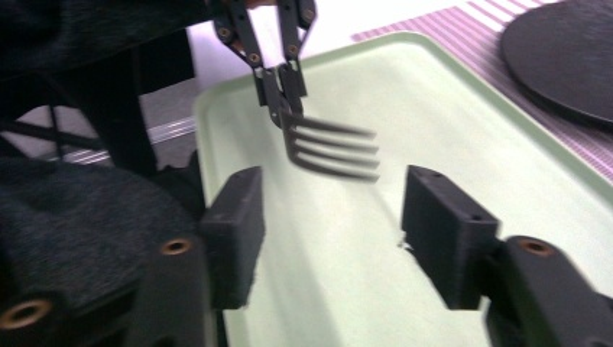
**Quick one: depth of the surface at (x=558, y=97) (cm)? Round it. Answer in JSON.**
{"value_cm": 26}

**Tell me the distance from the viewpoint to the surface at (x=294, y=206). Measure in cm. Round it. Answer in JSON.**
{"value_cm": 24}

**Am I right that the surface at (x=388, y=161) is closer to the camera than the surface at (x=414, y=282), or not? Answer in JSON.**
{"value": false}

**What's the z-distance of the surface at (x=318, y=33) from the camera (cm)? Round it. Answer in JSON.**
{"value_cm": 40}

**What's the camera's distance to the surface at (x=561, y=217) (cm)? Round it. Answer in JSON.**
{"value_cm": 21}

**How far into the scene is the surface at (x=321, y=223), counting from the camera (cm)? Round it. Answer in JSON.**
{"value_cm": 23}

